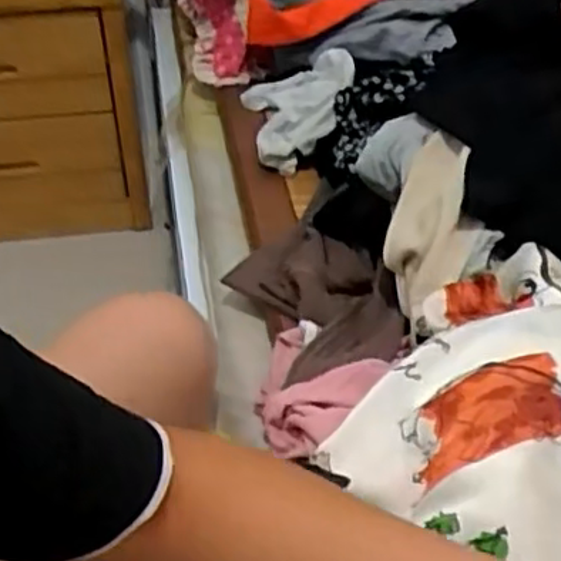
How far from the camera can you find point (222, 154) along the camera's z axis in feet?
3.572

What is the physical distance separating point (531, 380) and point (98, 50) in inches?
38.68

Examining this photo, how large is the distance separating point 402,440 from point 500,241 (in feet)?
0.727

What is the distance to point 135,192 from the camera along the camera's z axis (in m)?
1.520

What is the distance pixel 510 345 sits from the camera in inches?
22.31

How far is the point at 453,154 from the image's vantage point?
730 millimetres

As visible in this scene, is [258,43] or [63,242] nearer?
[258,43]

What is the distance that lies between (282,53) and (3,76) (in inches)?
20.14

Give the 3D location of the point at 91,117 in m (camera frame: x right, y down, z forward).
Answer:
(-0.325, -0.281, 1.378)

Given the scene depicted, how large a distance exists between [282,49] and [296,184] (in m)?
0.230

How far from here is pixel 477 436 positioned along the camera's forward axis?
528mm

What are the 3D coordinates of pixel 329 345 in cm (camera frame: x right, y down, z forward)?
(4.1, 5.4, 68.5)

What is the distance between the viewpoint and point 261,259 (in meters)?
0.813

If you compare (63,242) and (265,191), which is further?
(63,242)

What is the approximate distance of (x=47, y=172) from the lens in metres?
1.457

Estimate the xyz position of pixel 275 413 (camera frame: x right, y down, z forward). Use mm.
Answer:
(-4, 101, 616)

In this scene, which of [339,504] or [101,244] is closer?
[339,504]

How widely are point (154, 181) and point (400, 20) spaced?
2.480ft

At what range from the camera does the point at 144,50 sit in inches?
62.00

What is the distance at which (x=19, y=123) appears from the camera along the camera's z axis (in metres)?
1.372

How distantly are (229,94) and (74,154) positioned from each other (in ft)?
1.435

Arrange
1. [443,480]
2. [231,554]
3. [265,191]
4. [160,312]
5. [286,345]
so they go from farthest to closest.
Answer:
[265,191] > [286,345] > [160,312] > [443,480] > [231,554]

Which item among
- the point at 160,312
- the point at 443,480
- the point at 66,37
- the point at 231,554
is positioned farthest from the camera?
the point at 66,37
